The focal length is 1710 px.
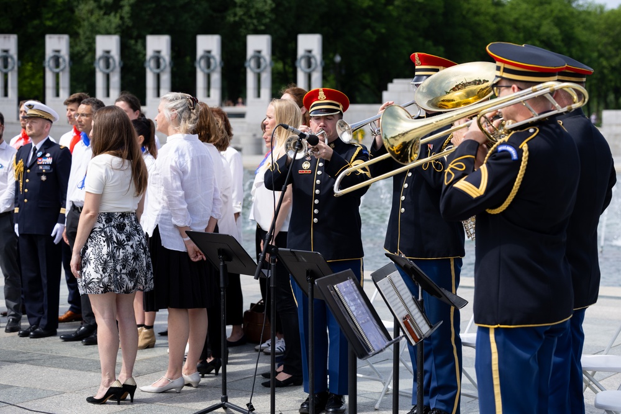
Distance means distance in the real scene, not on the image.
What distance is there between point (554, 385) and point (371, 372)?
14.4 ft

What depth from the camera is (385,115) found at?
27.4 feet

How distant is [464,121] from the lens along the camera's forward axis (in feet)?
28.0

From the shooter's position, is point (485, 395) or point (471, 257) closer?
point (485, 395)

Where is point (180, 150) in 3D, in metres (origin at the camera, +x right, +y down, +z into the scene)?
(-0.90, -0.39, 11.80)

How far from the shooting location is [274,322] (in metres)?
9.43

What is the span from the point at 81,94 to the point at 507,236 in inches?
420

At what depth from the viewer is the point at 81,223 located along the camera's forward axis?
448 inches

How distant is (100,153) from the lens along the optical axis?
1143 cm

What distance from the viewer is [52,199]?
51.0 feet

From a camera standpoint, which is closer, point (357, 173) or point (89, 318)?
point (357, 173)

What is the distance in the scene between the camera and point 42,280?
15.6 metres

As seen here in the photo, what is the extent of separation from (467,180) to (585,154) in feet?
5.63

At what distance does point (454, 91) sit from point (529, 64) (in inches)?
66.5

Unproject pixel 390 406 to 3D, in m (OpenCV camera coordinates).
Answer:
(0.53, 1.32, 11.34)

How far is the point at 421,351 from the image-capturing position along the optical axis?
8281 mm

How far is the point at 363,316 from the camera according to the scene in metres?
7.54

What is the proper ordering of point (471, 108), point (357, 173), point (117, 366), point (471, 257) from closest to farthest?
point (471, 108)
point (357, 173)
point (117, 366)
point (471, 257)

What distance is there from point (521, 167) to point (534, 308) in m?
0.66

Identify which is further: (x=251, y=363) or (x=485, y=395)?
(x=251, y=363)

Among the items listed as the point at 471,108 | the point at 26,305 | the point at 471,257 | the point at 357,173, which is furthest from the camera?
the point at 471,257

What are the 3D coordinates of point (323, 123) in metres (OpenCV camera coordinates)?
(0.09, -0.54, 11.05)

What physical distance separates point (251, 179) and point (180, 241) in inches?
1269
